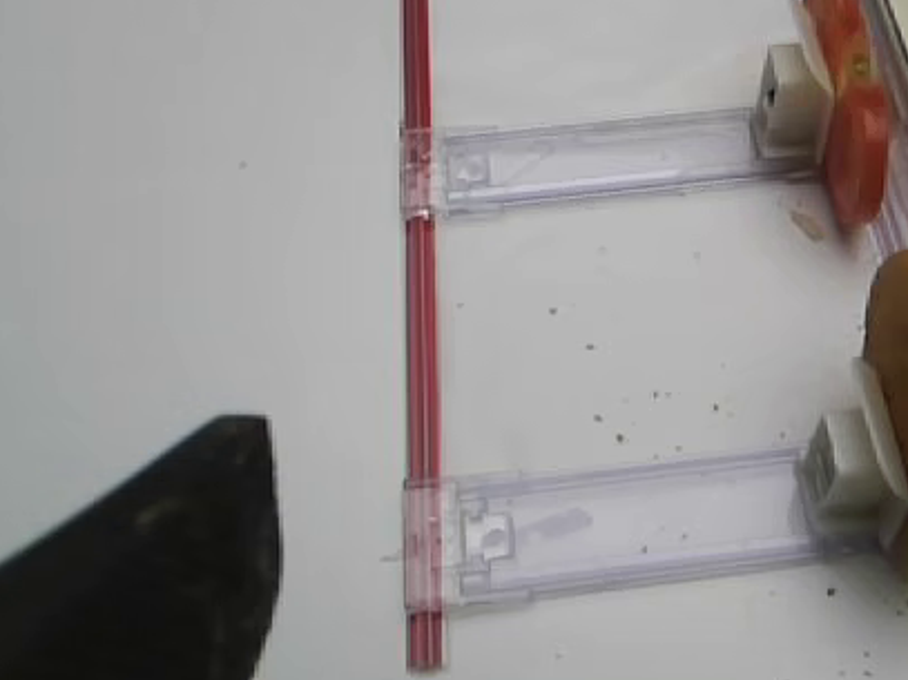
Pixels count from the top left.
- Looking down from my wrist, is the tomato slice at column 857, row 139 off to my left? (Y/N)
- N
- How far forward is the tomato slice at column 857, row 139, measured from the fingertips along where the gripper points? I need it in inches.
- I'd say 9.2 in.
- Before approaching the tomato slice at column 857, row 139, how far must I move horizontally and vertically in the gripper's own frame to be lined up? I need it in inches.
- It's 3.4 in to the right and 1.1 in down.
